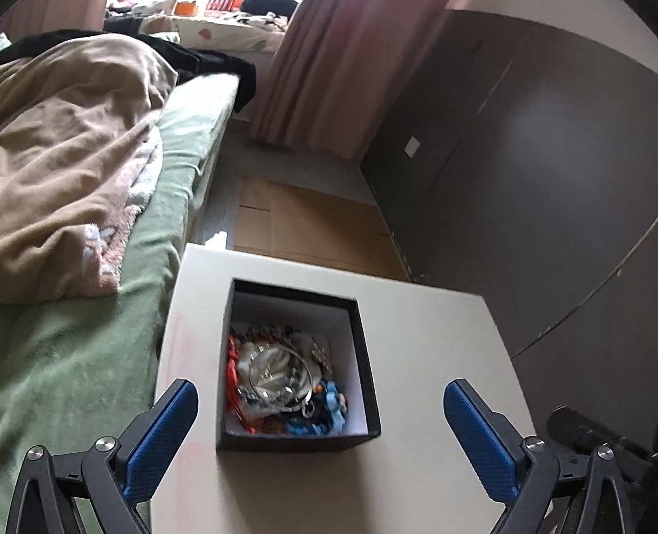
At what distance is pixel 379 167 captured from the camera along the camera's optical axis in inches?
59.95

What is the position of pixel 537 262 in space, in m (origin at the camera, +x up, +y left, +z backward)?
(0.026, -0.559, -0.648)

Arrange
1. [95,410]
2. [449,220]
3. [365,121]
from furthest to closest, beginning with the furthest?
[365,121], [449,220], [95,410]

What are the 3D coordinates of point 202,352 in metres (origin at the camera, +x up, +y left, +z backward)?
(-0.068, 0.102, -0.215)

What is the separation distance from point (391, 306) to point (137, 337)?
0.274 meters

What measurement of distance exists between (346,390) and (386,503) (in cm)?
10.7

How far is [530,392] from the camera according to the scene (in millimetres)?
577

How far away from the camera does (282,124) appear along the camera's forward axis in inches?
55.20

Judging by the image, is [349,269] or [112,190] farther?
[349,269]

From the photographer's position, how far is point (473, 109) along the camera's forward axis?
36.16 inches

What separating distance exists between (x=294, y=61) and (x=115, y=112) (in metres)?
1.116

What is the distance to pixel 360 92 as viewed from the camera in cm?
133.4

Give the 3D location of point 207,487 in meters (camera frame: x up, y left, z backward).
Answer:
(-0.147, 0.082, -0.144)

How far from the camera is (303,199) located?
1.265m

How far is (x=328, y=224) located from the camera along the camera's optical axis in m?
1.205

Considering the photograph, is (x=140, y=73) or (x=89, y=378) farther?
(x=140, y=73)

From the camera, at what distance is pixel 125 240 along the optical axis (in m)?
0.254

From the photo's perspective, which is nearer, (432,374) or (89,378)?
(89,378)

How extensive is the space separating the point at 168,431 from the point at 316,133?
161.6 cm

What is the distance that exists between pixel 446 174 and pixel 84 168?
1.113 m

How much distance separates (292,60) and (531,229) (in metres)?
1.228

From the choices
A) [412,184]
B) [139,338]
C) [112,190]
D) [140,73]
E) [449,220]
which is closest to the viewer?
[139,338]

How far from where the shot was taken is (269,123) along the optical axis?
1378 mm
